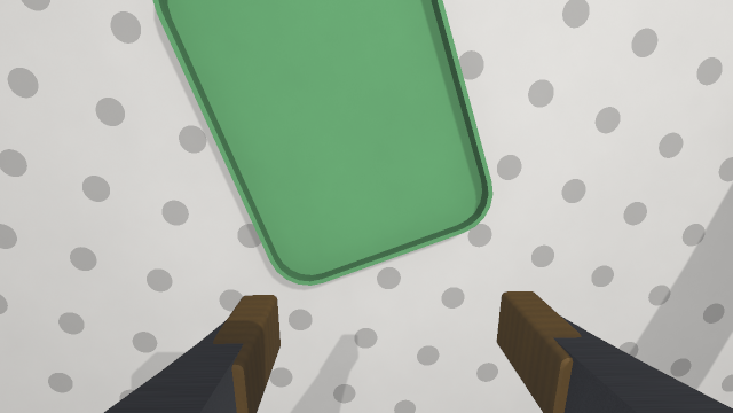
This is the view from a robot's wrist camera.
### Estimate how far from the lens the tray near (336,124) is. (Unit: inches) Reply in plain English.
In this image, the depth of the tray near (336,124) is roughly 7.8 inches.

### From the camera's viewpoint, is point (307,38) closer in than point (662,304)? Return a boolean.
true

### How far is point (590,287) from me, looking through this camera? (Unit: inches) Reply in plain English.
From the viewpoint of this photo, point (590,287) is 9.3 inches away.

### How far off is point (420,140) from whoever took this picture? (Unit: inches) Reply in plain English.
In this image, the depth of point (420,140) is roughly 8.0 inches.

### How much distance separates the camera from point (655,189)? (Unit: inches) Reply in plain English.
From where the picture was taken, point (655,189) is about 8.7 inches away.

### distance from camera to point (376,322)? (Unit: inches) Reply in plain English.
In camera coordinates, point (376,322) has a depth of 9.2 inches.

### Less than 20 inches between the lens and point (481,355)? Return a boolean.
true

